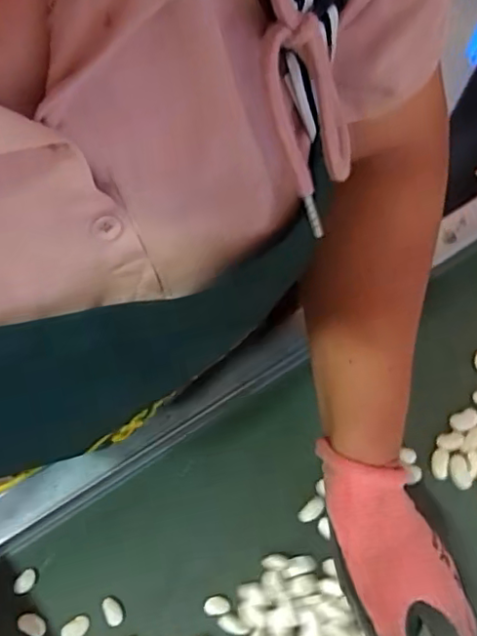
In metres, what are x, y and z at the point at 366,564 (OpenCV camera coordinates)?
(0.073, 0.142, 0.349)

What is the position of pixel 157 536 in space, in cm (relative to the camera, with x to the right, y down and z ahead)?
(-6.0, 16.3, 44.3)

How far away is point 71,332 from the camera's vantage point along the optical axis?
0.224 m

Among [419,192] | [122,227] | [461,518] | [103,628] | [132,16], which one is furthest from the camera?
[461,518]

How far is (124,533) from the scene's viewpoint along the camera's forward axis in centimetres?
44.1

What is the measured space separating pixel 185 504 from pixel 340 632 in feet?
0.458

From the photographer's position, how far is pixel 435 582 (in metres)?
0.358

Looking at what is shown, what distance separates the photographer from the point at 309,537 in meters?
0.455

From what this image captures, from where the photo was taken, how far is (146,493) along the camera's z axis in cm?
44.9

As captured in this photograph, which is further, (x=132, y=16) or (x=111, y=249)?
(x=111, y=249)

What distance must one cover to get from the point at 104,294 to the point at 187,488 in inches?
10.13

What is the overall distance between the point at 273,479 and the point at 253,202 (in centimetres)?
28.6

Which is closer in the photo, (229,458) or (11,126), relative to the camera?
(11,126)

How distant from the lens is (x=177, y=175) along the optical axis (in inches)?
8.66

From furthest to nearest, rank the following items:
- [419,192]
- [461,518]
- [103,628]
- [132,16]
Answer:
[461,518] → [103,628] → [419,192] → [132,16]

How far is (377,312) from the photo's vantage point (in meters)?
0.363

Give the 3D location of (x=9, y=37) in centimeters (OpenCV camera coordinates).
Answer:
(-6.8, -8.3, 17.6)

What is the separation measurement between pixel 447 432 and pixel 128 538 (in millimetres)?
263

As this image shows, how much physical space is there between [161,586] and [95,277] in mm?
290

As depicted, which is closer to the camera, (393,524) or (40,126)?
(40,126)

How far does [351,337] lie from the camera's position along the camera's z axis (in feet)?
1.211

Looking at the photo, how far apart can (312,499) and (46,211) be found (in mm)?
332

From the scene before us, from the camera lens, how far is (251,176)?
0.224 metres
